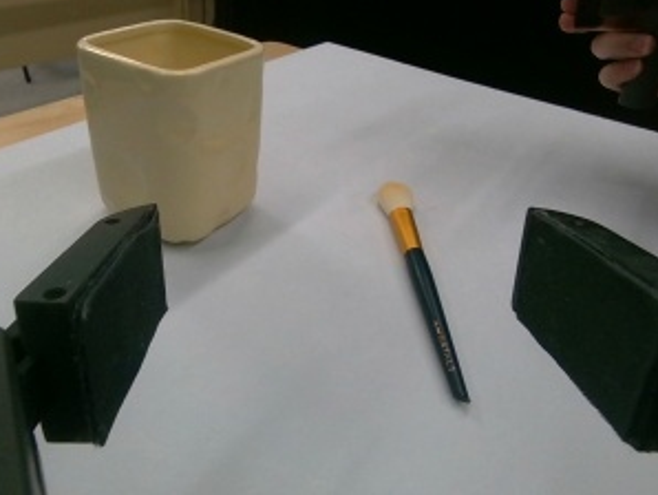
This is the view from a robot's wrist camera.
The estimated length of the cup is 14.1 centimeters.
The estimated width of the cup is 9.8 centimeters.
The estimated depth of the brush from the camera is 27.3 centimeters.
The cup sits 24.4 centimeters from the camera.
